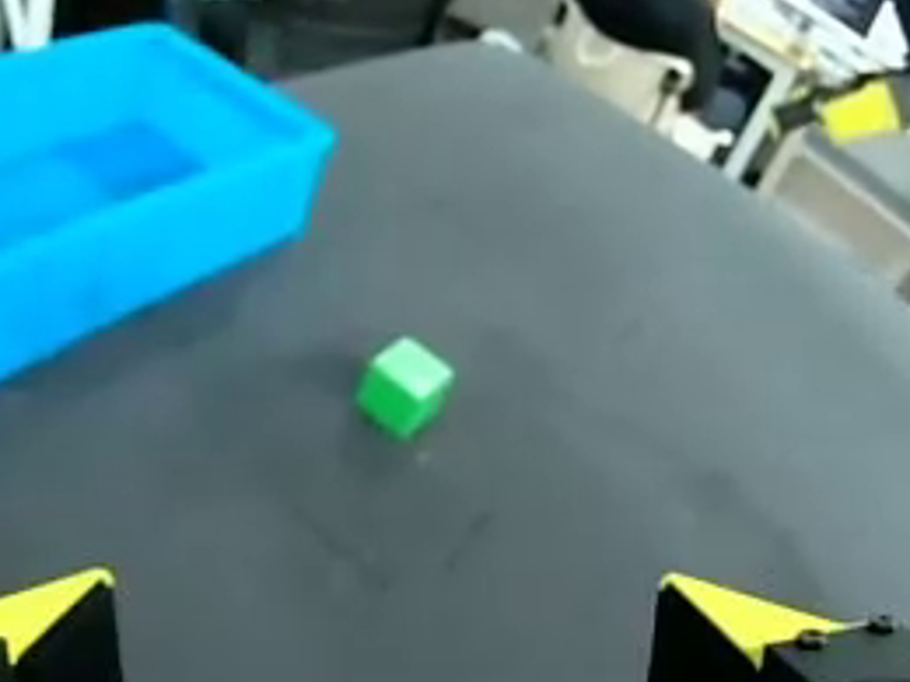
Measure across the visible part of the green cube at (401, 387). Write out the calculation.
Actual span ≈ 4.0 cm
Endpoints: (372, 417), (432, 358)
Apparent span = √((432 − 372)² + (417 − 358)²) = 84 px
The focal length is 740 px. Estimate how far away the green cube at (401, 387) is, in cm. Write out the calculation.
Distance = focal length × actual span / apparent span = 740 × 4.0 / 84 = 35.2 cm
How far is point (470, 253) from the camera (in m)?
0.489
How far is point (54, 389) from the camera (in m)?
0.305
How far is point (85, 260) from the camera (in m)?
0.303
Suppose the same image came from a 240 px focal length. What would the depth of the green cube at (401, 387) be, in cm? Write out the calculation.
Distance = focal length × actual span / apparent span = 240 × 4.0 / 84 = 11.4 cm
